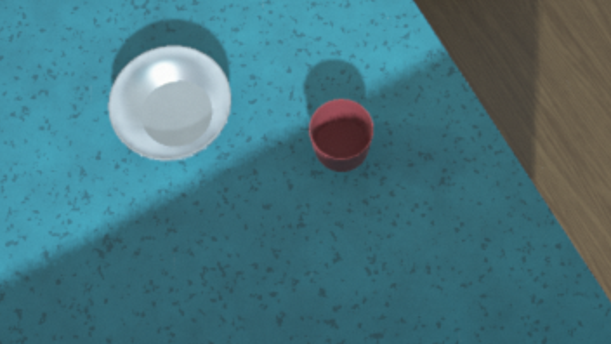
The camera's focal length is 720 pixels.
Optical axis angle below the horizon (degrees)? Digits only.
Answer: 73
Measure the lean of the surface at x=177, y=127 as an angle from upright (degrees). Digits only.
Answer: 90
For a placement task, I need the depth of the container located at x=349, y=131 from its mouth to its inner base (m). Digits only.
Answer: 0.056
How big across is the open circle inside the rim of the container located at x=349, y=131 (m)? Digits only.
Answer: 0.070
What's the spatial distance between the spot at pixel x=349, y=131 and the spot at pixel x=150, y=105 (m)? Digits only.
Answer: 0.248
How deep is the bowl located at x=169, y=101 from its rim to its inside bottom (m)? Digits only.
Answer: 0.037
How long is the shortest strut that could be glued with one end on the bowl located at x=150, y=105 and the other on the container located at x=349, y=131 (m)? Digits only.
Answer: 0.099
